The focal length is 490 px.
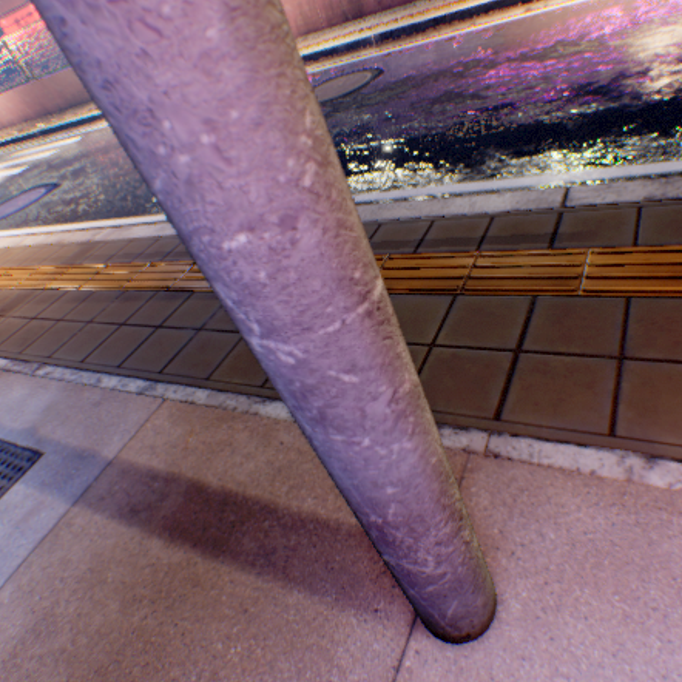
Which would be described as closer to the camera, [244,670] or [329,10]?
[244,670]

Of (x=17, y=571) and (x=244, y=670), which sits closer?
(x=244, y=670)

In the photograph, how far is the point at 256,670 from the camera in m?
1.32

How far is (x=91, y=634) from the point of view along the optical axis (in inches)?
62.4

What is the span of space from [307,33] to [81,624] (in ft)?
39.8

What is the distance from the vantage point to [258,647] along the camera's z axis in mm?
1362

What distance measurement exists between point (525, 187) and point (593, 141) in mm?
688

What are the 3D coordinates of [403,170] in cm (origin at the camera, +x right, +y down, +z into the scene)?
(53, -142, 405)

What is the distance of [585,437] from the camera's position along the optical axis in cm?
145

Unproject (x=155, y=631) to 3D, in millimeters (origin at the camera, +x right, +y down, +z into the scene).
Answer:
(-540, 853, 1513)

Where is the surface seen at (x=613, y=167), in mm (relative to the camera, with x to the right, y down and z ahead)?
(1706, -1088, 2946)

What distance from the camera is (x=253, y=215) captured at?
50 centimetres

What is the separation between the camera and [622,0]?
572 cm

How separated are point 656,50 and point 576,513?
4.72m

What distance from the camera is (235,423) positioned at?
208cm

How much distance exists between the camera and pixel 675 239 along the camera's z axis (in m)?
1.95

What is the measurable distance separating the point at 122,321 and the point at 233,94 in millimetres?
3029

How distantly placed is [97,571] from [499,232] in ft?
7.30

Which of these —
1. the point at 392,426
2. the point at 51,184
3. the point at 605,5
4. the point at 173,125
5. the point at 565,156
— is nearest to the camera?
the point at 173,125

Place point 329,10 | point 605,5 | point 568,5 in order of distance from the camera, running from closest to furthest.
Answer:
point 605,5 → point 568,5 → point 329,10

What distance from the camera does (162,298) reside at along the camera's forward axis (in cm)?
325

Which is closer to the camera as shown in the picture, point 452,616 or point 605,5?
point 452,616

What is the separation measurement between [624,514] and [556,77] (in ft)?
14.9
